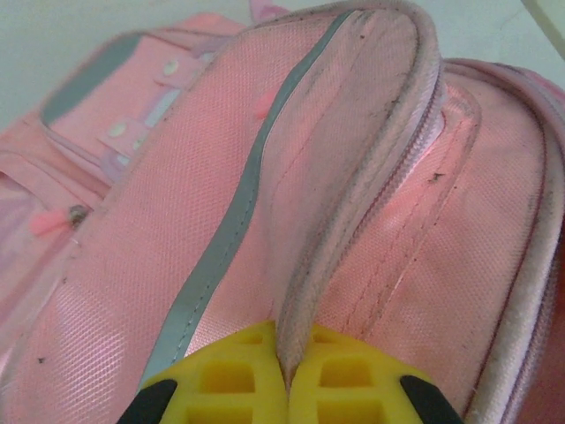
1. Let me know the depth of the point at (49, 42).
0.330 m
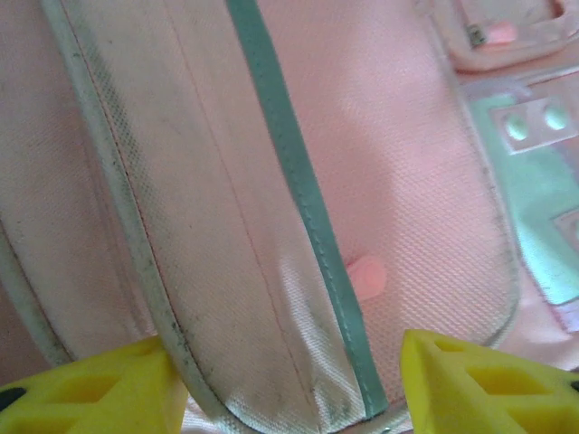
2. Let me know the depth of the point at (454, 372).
0.067 m
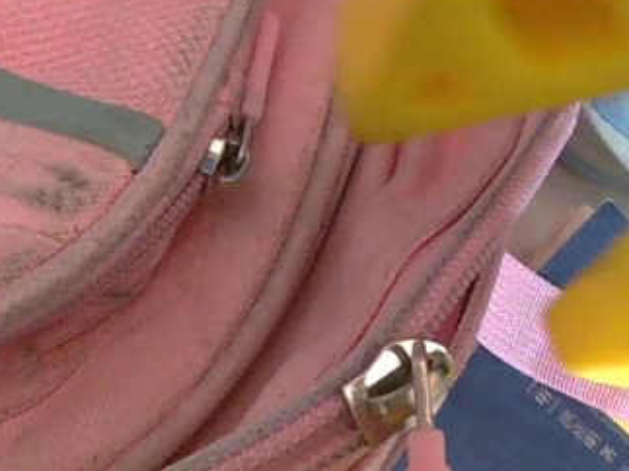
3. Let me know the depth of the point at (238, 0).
0.138 m
